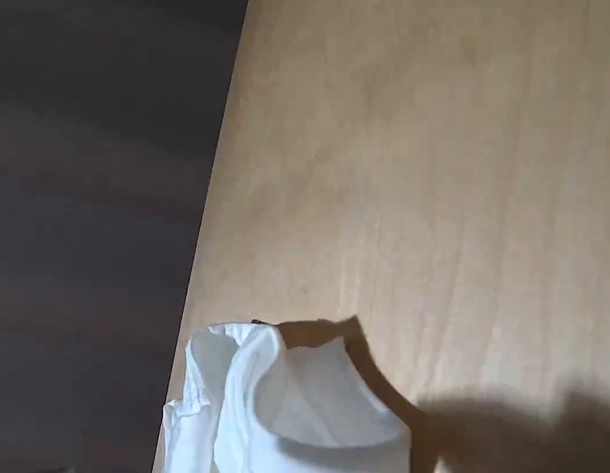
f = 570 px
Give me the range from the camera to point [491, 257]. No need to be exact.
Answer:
It's 6 inches away.
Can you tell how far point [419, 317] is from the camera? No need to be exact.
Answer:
That's 6 inches.
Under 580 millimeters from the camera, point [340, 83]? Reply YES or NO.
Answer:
YES
